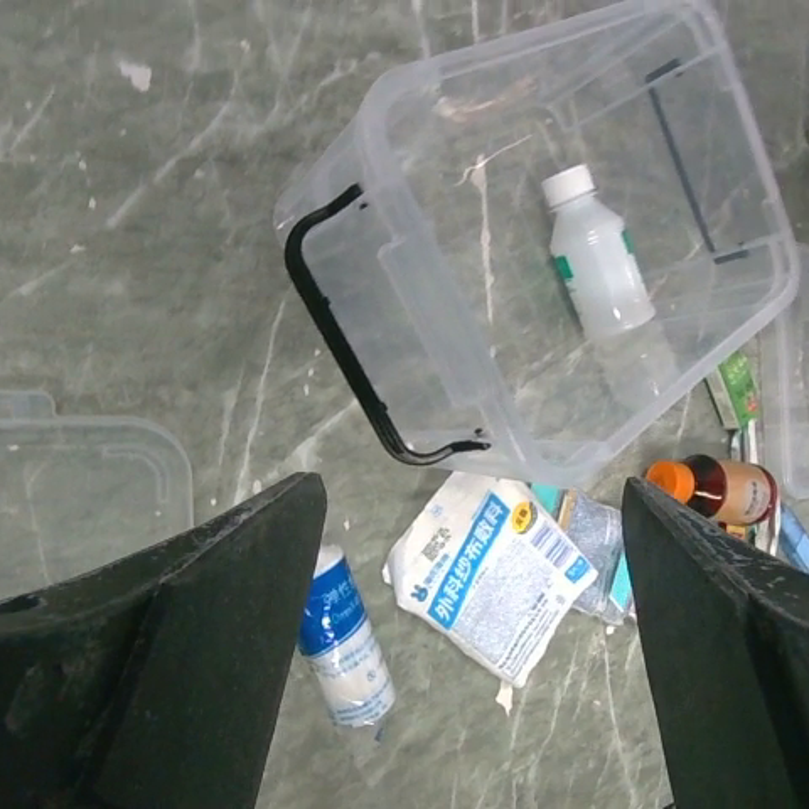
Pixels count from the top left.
What's the grasp width for the white bottle at (x=590, y=243), in cm? Reply in plain English.
From the image, the width of the white bottle at (x=590, y=243) is estimated at 5 cm.
From end to end, how long is the white bottle at (x=590, y=243), in cm? Reply in plain English.
Judging from the image, the white bottle at (x=590, y=243) is about 10 cm long.
Okay, the white packet at (x=482, y=565) versus the orange cap: which one's closer to the camera? Reply in plain English.
Between the white packet at (x=482, y=565) and the orange cap, the one more in the foreground is the white packet.
